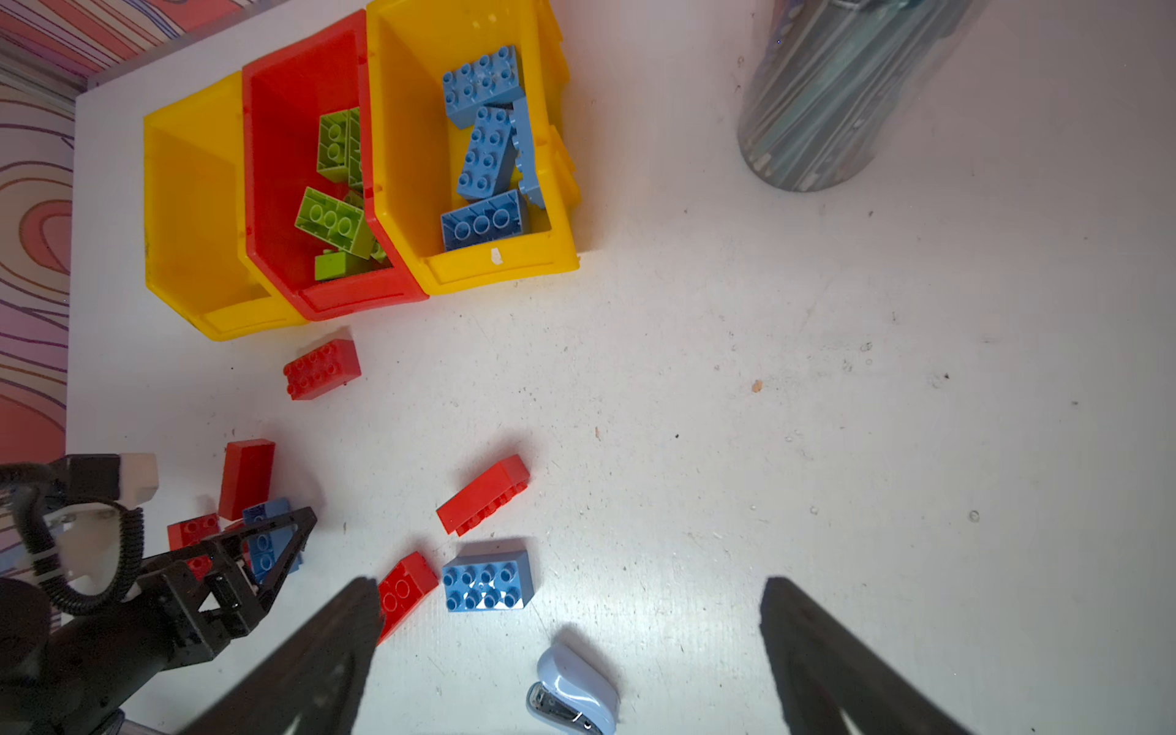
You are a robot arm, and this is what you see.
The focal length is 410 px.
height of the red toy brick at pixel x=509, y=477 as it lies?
32 millimeters
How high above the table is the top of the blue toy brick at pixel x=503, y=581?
24 millimeters
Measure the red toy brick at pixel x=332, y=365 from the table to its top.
24 millimeters
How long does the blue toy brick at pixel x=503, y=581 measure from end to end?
67 millimeters
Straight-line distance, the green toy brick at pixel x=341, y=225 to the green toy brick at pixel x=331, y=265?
36 millimeters
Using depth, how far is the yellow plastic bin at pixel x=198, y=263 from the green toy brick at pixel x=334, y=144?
169 millimeters
